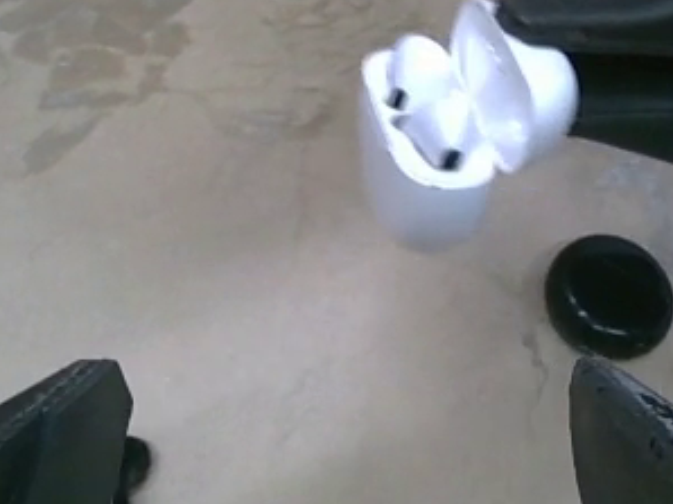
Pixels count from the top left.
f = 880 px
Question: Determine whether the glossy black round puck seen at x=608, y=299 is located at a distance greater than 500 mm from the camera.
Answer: No.

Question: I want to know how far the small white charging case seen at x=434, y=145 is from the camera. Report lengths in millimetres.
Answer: 175

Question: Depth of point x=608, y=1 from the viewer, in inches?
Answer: 7.2

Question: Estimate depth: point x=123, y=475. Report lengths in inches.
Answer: 10.3

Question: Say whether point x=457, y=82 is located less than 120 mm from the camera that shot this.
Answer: No.

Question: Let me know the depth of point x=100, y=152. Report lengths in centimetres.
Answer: 32.6

